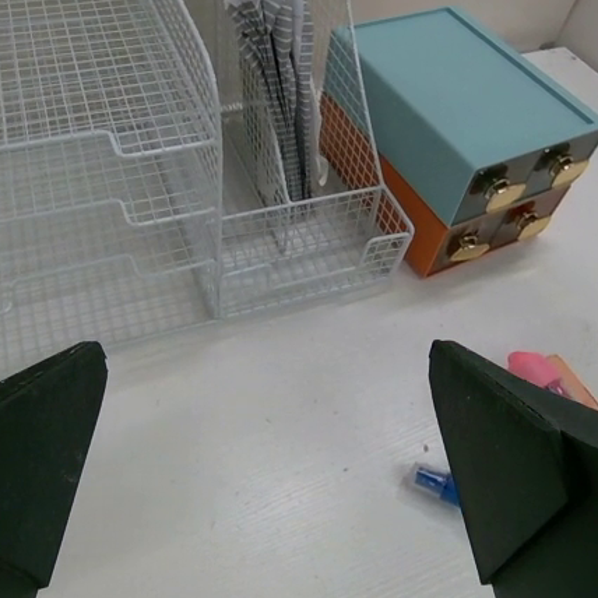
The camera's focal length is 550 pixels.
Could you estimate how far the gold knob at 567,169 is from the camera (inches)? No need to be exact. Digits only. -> 19
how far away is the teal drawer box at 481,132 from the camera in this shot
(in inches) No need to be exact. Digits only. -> 18
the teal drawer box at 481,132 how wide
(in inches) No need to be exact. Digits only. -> 9
